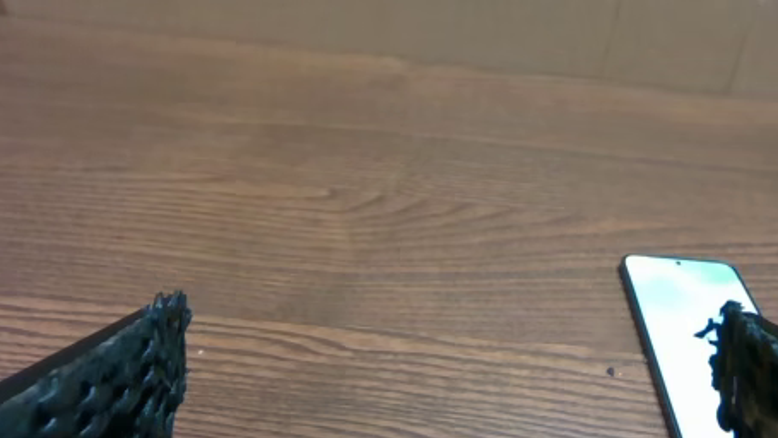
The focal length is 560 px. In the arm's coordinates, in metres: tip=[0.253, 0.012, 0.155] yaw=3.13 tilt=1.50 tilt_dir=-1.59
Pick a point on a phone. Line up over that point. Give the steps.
Phone: at (681, 288)
Spot straight below the gripper: below the picture
Error right in the picture ≈ 0.160 m
Error up in the picture ≈ 0.184 m
Picture right, in the arm's axes = (cos(yaw), sin(yaw)) = (cos(3.13), sin(3.13)) = (-1.000, 0.012)
Picture up, in the arm's axes = (-sin(yaw), cos(yaw)) = (-0.012, -1.000)
Move = error right * picture right + error up * picture up = 0.160 * (-1.000, 0.012) + 0.184 * (-0.012, -1.000) = (-0.162, -0.182) m
Goal = tip + move = (0.253, 0.012) + (-0.162, -0.182) = (0.091, -0.170) m
Distance to move = sqrt((-0.162)^2 + (-0.182)^2) = 0.244 m
Lined up before moving (within 0.02 m)? 0.244 >= 0.02, so no
